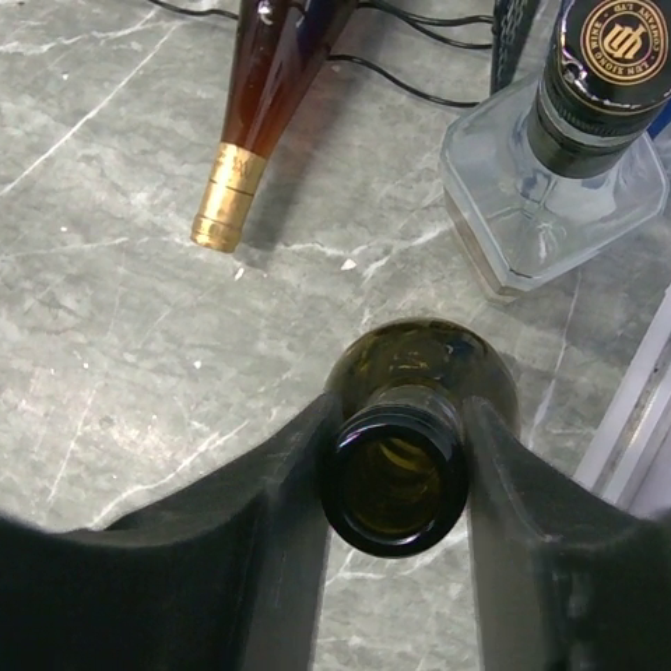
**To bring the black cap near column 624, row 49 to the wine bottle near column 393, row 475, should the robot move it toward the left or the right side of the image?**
left

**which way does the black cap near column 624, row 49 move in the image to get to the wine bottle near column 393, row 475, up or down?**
down

